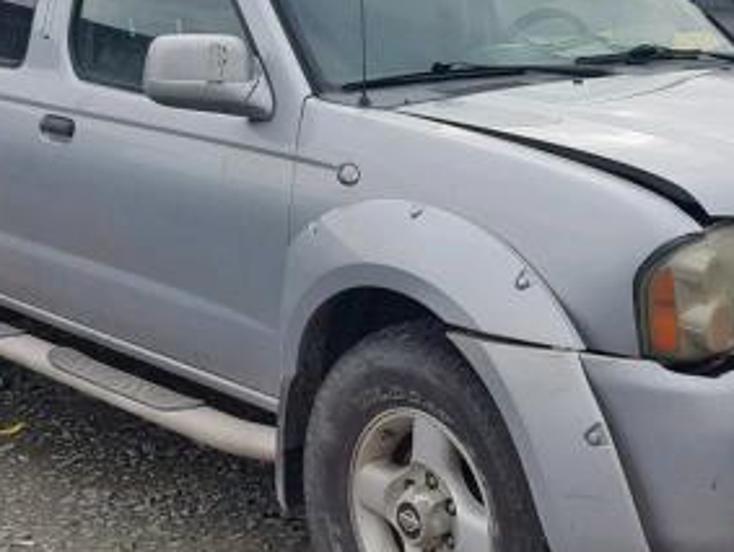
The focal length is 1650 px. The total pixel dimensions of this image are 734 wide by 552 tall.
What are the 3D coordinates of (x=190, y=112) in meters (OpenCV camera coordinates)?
(-0.45, -0.42, 4.24)

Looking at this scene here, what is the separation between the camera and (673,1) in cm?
485

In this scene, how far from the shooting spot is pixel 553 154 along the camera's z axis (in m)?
3.36

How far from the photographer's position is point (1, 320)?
18.7 ft

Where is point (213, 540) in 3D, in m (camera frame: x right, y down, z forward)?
(-0.42, 0.73, 4.63)

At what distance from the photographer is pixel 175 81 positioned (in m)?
3.85

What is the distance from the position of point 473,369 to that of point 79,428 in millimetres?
2657

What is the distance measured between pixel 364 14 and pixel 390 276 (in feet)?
2.97

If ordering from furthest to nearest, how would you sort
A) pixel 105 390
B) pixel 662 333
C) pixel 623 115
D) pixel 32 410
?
1. pixel 32 410
2. pixel 105 390
3. pixel 623 115
4. pixel 662 333

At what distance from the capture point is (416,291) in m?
3.45

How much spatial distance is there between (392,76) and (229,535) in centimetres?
144

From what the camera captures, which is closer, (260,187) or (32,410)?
(260,187)

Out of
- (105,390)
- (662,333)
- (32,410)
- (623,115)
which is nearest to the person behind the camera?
(662,333)

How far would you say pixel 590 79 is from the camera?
13.5 ft

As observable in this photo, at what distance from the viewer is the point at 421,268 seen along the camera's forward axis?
3418mm

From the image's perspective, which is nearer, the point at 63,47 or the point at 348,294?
the point at 348,294

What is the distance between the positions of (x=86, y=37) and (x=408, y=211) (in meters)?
1.59

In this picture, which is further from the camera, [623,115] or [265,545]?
[265,545]

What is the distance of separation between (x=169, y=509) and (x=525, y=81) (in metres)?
1.72

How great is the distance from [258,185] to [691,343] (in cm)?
130

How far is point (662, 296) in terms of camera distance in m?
3.07

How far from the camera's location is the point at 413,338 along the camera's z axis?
139 inches

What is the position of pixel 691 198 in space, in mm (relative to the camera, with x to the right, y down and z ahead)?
(618, -148, 3121)
